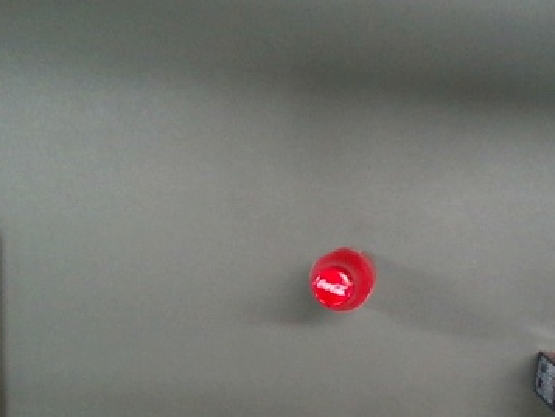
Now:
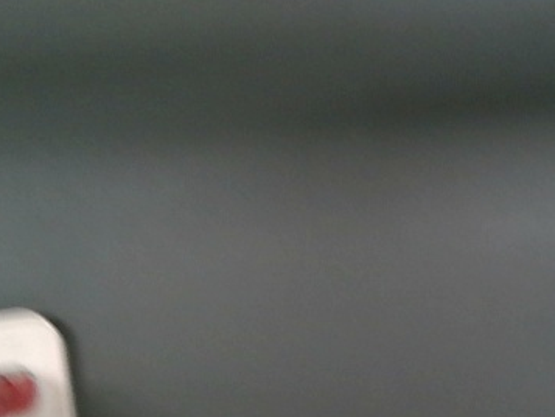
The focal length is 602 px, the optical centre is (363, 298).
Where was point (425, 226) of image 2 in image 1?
[325, 188]
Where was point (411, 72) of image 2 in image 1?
[334, 45]
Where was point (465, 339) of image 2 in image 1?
hidden
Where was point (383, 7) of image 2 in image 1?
out of view
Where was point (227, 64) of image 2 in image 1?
[168, 11]
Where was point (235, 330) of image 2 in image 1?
[143, 255]
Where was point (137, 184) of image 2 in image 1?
[72, 108]
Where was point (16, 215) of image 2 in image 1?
out of view
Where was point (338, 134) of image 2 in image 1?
[260, 92]
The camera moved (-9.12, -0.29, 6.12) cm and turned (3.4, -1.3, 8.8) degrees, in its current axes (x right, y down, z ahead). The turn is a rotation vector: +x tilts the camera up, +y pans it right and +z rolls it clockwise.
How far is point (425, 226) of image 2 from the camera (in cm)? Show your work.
Match in image 1: (325, 188)
Lens distortion: small
Without the rotation = (325, 188) rotated by (-3.4, 1.3, -8.8) degrees = (325, 231)
Shift in x = 325 - 425 = -100 px
Pixels from centre = 325 - 363 = -38 px
Depth = (focal length · move right - pixels from centre · move ahead) / shift = (602 · (-9.12) - (-38) · 6.12) / (-100) = (-5490.24 - (-232.56)) / (-100) = -5257.68 / (-100) = 52.6 cm
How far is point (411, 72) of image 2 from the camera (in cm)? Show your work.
Match in image 1: (334, 45)
Lens distortion: small
Without the rotation = (334, 45) rotated by (-3.4, 1.3, -8.8) degrees = (313, 92)
Shift in x = 313 - 411 = -98 px
Pixels from centre = 313 - 363 = -50 px
Depth = (focal length · move right - pixels from centre · move ahead) / shift = (602 · (-9.12) - (-50) · 6.12) / (-98) = (-5490.24 - (-306)) / (-98) = -5184.24 / (-98) = 52.9 cm
